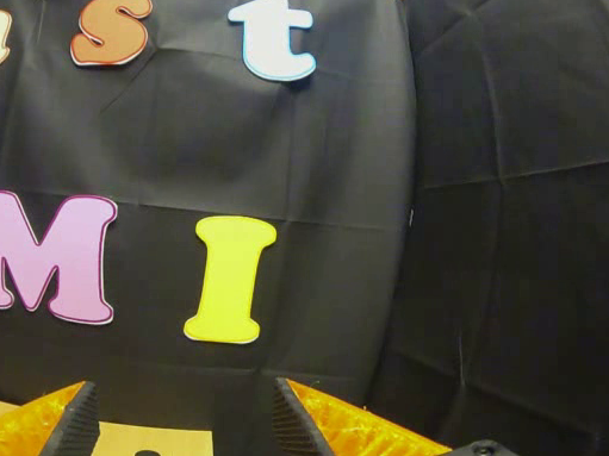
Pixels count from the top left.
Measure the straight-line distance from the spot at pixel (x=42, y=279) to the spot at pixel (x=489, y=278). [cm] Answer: About 99.3 centimetres
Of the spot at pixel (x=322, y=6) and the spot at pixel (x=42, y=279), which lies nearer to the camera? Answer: The spot at pixel (x=42, y=279)
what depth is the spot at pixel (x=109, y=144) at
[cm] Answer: About 79.6 centimetres
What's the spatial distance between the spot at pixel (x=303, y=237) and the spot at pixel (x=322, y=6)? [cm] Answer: About 73.7 centimetres
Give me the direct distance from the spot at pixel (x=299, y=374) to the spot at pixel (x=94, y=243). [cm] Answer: About 61.8 centimetres
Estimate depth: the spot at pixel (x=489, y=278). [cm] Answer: About 69.5 centimetres
